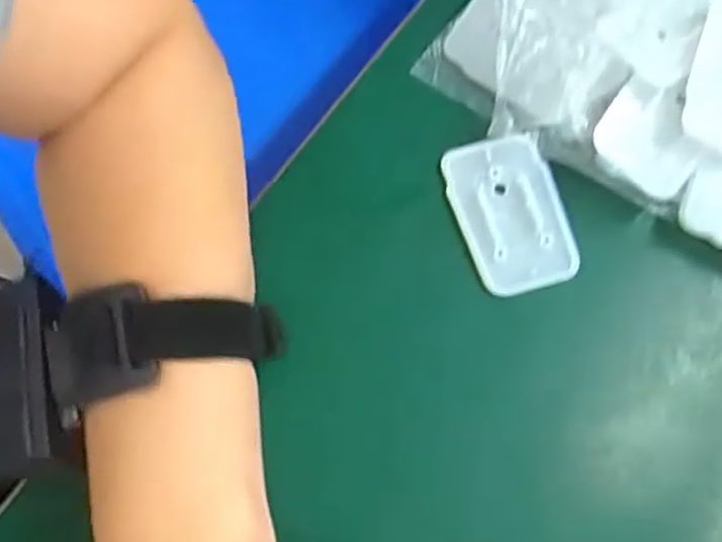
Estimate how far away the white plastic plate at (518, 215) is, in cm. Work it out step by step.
Opposite edges: (483, 139), (535, 289)
True size ≈ 6.8 cm
Size in the image = √((535 − 483)² + (289 − 139)²) = 159 px
Focal length ≈ 720 px
Distance = focal length × true size / size in the image = 720 × 6.8 / 159 = 30.8 cm
